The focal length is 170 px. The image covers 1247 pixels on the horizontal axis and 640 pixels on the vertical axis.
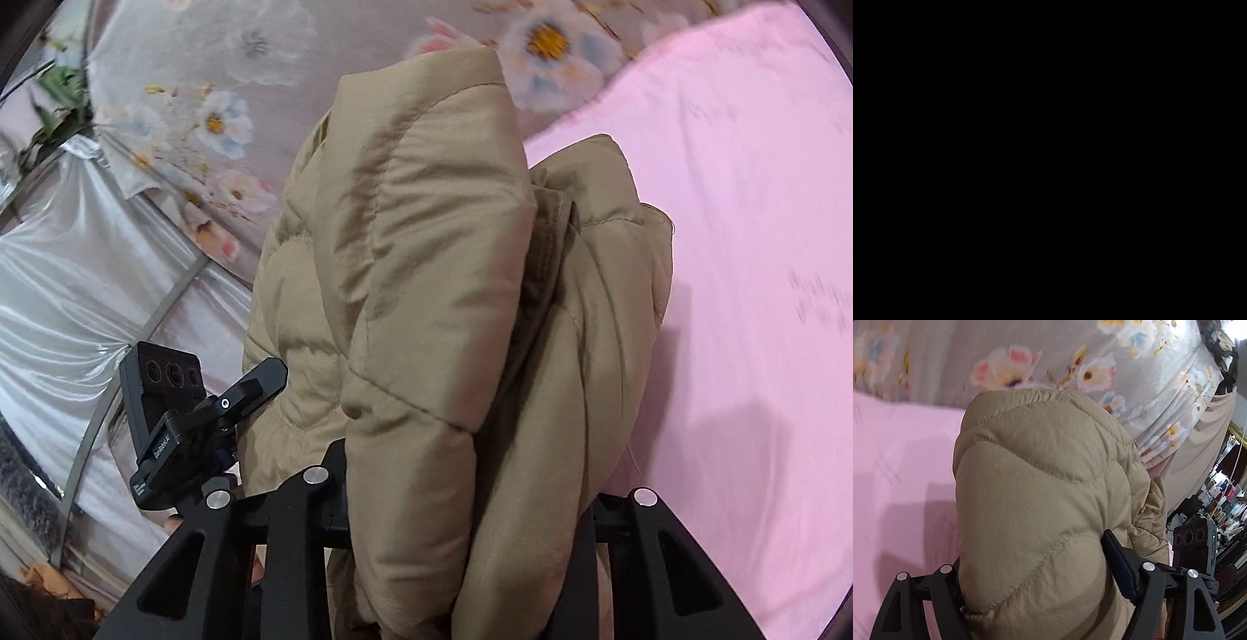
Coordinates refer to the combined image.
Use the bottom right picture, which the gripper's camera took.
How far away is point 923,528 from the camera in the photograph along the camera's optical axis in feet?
0.67

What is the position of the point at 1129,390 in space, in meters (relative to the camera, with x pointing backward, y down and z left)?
(-0.608, -0.393, -0.347)

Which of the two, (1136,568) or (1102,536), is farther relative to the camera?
(1102,536)

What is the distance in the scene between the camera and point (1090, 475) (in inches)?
3.58

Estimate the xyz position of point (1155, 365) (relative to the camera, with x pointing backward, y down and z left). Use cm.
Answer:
(-51.1, -51.4, -46.8)

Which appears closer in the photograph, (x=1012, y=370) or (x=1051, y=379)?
(x=1012, y=370)

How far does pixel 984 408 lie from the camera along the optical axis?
0.316 feet

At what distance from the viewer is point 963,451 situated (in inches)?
3.60

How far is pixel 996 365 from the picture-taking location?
0.39 metres

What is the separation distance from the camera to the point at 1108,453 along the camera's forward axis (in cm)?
10.1

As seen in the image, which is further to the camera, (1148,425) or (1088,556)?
(1148,425)

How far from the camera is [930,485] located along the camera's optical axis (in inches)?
10.31

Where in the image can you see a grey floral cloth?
(963,350)

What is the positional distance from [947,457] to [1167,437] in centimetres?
104.4

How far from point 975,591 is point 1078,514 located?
0.06 meters

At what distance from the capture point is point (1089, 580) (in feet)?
0.24

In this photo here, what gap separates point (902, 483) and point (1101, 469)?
32.5cm

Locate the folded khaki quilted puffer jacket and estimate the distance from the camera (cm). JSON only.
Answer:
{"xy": [1046, 507], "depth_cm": 7.8}

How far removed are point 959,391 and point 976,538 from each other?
20.30 inches
